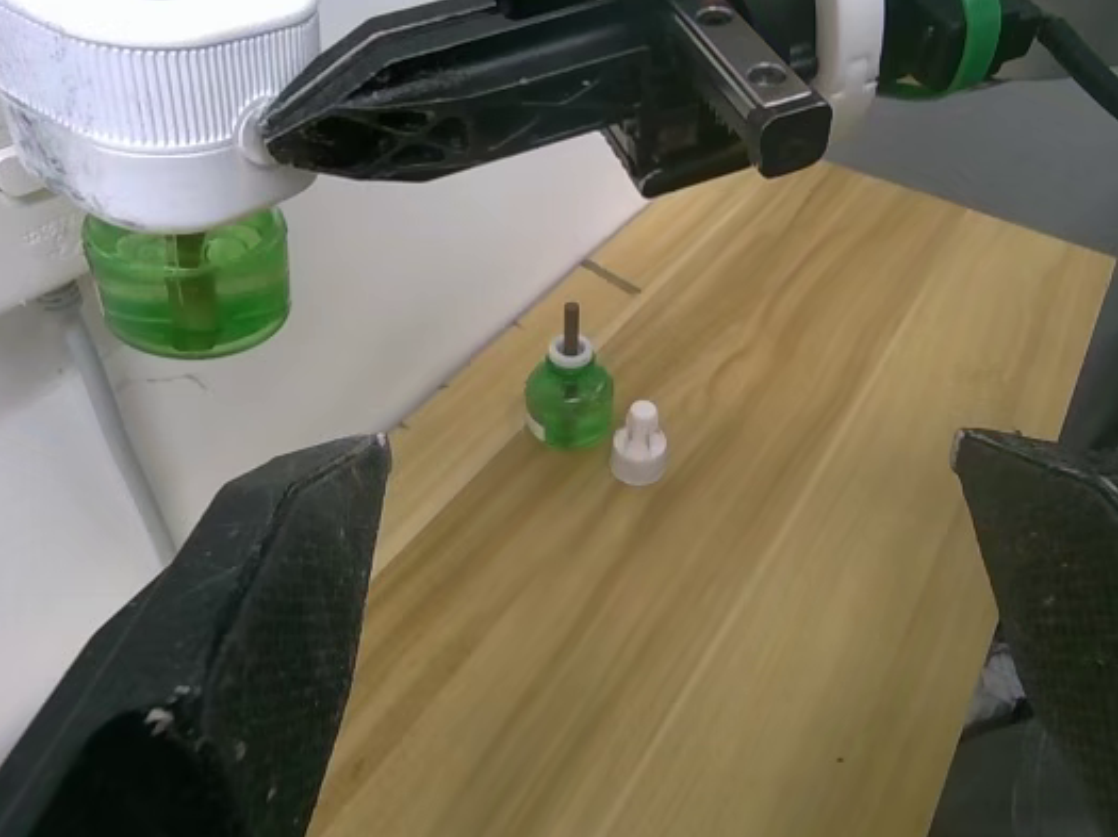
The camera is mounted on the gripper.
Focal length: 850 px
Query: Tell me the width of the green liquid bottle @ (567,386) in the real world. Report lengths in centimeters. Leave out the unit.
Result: 4
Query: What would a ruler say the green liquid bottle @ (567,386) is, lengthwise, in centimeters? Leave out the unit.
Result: 7
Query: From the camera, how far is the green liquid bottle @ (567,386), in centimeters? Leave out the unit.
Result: 40
